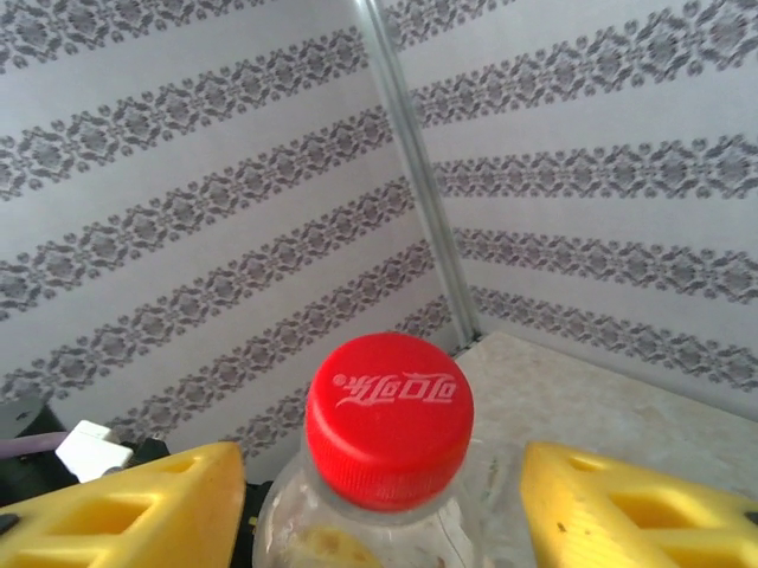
The width across the red cap works out to 28 millimetres.
The straight-line distance between the bottle located at x=370, y=496 and the red cap located at x=391, y=402 is 16 millimetres.
